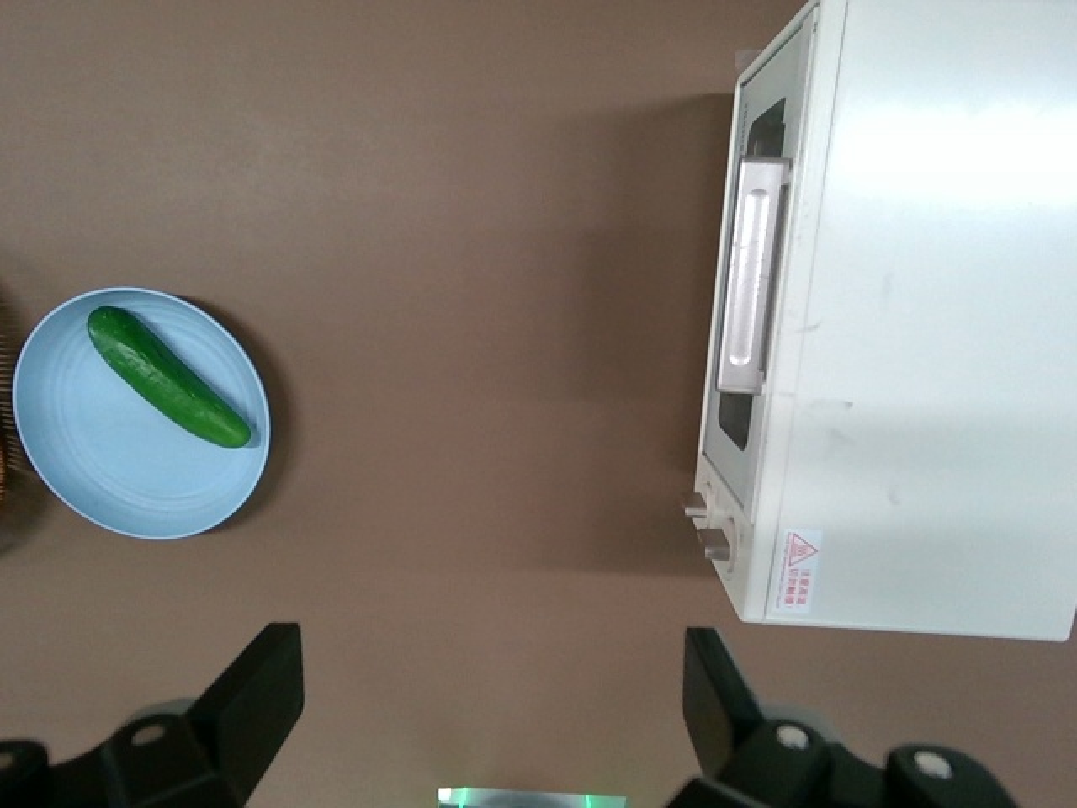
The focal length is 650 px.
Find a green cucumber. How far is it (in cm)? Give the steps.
Pixel: (170, 377)
Edge pixels: (92, 311), (234, 447)
Size in the image = sqrt((234 - 92)^2 + (447 - 311)^2) = 197 px
Actual size ≈ 16.1 cm
Distance from the camera = focal length * actual size / size in the image = 650 * 16.1 / 197 = 53.1 cm
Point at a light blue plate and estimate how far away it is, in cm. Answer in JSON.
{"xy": [101, 455], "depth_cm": 58.8}
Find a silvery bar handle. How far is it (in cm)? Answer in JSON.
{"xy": [749, 271], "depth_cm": 36.9}
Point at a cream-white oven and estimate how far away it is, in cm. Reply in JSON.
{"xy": [916, 322], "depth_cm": 35.5}
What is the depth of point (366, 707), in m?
0.651
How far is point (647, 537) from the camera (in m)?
0.609
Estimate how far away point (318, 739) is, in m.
0.659
